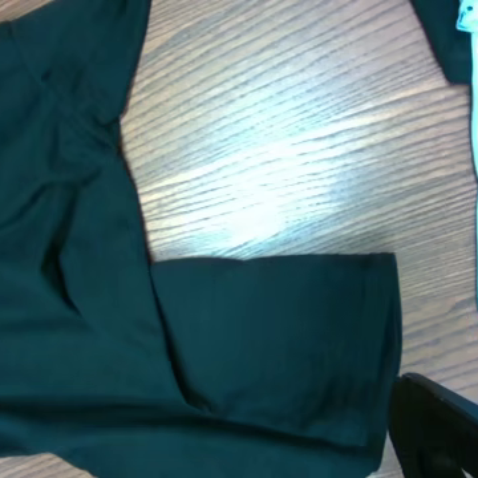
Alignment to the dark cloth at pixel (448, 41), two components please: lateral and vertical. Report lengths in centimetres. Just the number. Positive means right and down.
(19.2, -7.2)
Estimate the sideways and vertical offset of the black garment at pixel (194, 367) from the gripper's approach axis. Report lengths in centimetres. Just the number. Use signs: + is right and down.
(0.6, 18.8)
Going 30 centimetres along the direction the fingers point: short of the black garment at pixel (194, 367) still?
Nope
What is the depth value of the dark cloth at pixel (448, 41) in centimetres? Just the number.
31.7
